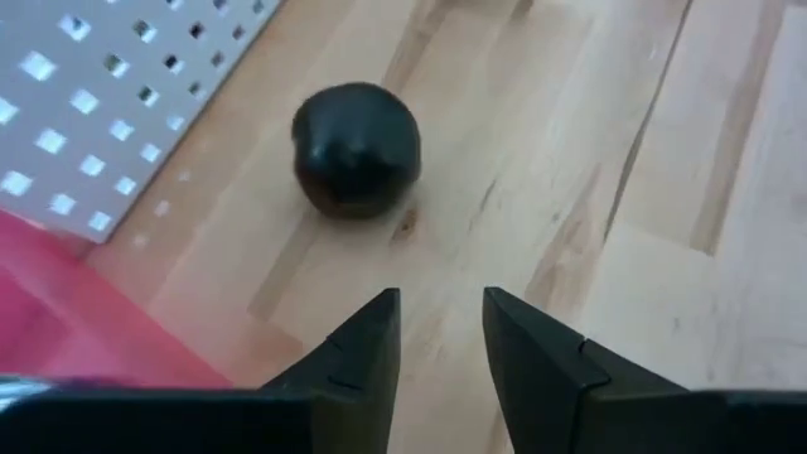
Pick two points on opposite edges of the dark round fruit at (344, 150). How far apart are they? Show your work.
Physical span ≈ 5.3 cm
Endpoints: (295, 153), (419, 147)
Span in the image = sqrt((419 - 295)^2 + (153 - 147)^2) = 124 px
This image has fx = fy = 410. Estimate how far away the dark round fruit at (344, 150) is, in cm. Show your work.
Depth = focal length * physical span / span in the image = 410 * 5.3 / 124 = 17.5 cm
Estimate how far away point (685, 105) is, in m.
0.200
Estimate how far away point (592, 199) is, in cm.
18.8
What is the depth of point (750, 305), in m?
0.167
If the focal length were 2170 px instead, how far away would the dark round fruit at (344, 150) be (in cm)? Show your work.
Depth = focal length * physical span / span in the image = 2170 * 5.3 / 124 = 92.8 cm
